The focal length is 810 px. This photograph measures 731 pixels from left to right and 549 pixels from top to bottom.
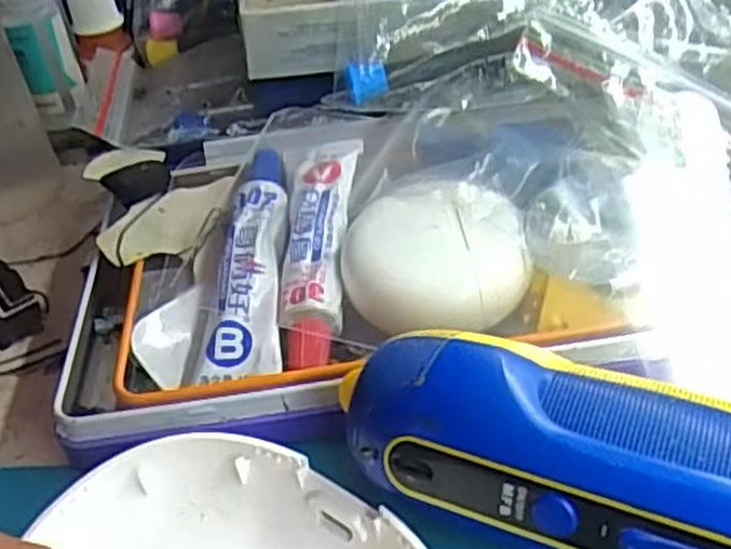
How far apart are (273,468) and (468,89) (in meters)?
0.13

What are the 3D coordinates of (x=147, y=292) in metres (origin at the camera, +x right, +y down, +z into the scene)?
(-0.057, 0.005, 0.213)

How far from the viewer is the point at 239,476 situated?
16.7 centimetres

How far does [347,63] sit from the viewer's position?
0.24 metres

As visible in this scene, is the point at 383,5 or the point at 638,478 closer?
the point at 638,478

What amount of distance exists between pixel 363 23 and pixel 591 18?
0.07m

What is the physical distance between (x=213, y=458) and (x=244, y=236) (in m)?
0.06

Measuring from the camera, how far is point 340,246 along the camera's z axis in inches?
8.21

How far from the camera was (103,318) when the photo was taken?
0.718 feet

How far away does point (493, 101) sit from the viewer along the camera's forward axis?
23.5cm

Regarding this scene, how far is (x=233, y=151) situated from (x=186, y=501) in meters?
0.12

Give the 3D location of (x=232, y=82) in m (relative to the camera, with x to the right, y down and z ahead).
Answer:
(-0.045, -0.065, 0.274)

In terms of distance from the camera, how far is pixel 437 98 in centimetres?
24.1

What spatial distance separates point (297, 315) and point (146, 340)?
0.04 m

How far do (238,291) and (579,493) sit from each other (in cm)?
10.1

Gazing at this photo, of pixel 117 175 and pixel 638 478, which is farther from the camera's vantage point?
pixel 117 175

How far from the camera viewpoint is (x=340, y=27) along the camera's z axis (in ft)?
0.78

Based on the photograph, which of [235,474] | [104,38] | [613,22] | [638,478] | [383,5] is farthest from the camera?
[104,38]

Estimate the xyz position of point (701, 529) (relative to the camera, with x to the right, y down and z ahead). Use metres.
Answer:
(0.050, 0.038, 0.120)

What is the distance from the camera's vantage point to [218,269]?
20.7 centimetres

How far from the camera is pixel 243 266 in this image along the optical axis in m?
0.20

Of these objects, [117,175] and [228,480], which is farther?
[117,175]

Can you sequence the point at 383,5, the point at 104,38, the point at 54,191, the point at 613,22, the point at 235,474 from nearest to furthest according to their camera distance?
the point at 235,474 < the point at 613,22 < the point at 383,5 < the point at 54,191 < the point at 104,38
